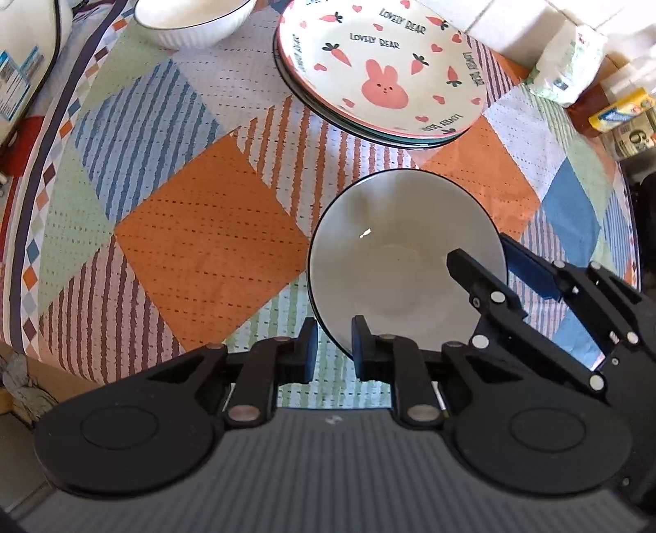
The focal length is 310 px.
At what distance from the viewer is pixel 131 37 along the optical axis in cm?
21.4

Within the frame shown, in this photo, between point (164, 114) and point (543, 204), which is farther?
point (543, 204)

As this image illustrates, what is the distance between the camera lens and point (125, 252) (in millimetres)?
200

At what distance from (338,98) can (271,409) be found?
228 mm

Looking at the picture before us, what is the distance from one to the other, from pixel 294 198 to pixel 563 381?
0.690 feet

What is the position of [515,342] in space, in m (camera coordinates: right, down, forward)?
(0.077, 0.037, 0.107)

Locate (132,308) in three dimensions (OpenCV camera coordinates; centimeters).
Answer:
(-15.2, 4.2, 19.6)

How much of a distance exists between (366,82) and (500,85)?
0.215 meters

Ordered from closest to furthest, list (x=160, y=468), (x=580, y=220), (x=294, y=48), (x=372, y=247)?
1. (x=160, y=468)
2. (x=372, y=247)
3. (x=294, y=48)
4. (x=580, y=220)

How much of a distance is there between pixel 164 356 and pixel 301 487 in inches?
7.96

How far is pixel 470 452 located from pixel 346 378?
187mm

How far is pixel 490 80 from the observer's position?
306 millimetres

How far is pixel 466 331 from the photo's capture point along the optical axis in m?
0.165

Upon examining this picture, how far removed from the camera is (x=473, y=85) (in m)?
0.242

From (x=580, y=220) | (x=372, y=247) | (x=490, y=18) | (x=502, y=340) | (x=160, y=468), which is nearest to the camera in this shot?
(x=160, y=468)

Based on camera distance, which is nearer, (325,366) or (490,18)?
(325,366)

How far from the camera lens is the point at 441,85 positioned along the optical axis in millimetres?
254

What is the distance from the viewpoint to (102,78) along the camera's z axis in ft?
0.669

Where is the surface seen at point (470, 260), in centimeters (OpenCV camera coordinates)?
(7.4, 0.4, 15.2)

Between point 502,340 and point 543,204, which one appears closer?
point 502,340

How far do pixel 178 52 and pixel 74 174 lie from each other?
0.504 ft

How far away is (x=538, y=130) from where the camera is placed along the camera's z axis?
12.38 inches

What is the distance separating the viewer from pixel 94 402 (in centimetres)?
5.1
